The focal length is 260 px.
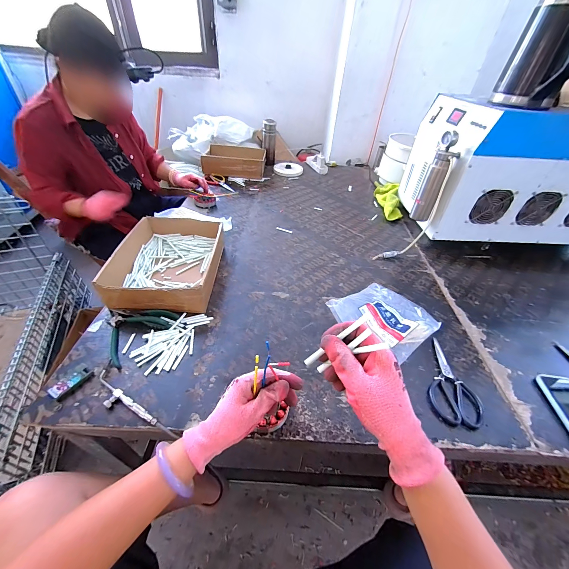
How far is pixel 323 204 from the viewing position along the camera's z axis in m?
1.14

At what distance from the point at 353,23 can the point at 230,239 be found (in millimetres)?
1197

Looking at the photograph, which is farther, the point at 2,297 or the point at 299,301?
the point at 2,297

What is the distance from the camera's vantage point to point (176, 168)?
4.295 ft

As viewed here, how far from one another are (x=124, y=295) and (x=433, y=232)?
950 millimetres

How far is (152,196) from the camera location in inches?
45.78

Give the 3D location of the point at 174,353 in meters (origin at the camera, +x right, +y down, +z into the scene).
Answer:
(-0.236, 0.148, 0.555)

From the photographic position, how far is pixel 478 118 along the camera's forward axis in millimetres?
734

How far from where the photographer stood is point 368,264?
853 millimetres

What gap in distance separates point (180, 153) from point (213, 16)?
2.750 ft

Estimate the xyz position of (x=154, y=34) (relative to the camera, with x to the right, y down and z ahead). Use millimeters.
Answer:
(-658, -1263, 1314)

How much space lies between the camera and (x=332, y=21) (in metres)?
1.47

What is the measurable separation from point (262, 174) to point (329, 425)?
1168 mm

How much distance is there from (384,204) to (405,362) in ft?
2.55

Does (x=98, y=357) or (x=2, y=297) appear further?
(x=2, y=297)

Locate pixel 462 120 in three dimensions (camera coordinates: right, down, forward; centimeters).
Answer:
(53.6, -49.2, 78.2)

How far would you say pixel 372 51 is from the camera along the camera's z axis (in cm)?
125.1

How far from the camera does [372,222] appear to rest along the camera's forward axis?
106.1 centimetres

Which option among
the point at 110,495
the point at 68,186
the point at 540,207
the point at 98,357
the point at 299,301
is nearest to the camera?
the point at 110,495

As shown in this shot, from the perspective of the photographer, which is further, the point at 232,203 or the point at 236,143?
the point at 236,143

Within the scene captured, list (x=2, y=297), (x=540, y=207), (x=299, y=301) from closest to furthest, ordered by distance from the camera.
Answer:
(x=299, y=301) → (x=540, y=207) → (x=2, y=297)

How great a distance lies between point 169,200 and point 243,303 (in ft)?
2.80

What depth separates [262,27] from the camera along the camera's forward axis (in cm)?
150.5
